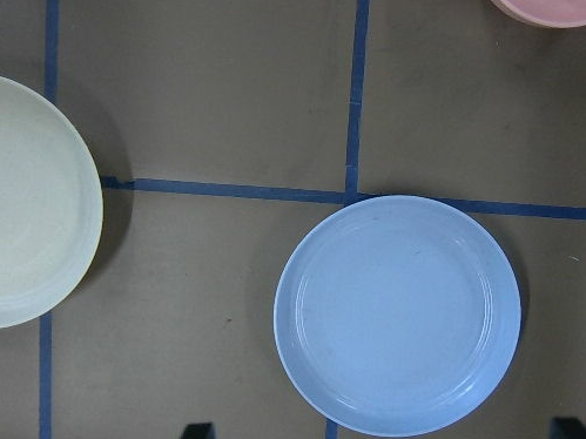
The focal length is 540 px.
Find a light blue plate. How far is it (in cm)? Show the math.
Position in the image: (397, 311)
Opposite edges: (274, 316), (519, 316)
Size in the image = 519 − 274 = 245 px
Actual size ≈ 20.2 cm
Depth = focal length × actual size ÷ size in the image = 540 × 20.2 ÷ 245 = 44.5 cm
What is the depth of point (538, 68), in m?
0.44
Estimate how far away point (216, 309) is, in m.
0.46
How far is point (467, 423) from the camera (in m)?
0.48
